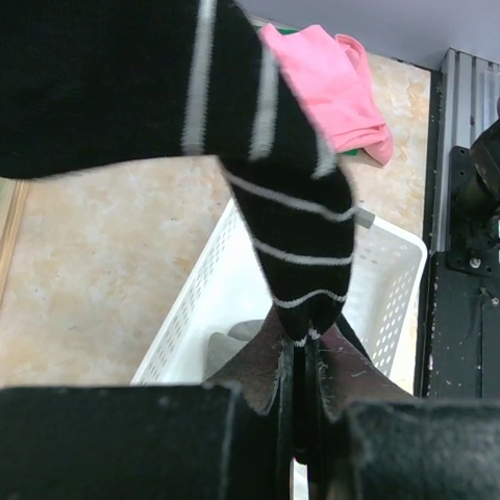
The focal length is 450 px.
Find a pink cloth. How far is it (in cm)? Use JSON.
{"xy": [322, 61], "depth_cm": 60.5}
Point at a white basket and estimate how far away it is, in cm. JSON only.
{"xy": [224, 297], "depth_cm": 49.1}
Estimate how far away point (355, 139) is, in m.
0.586
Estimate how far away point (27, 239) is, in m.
0.476
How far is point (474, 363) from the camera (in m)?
0.513
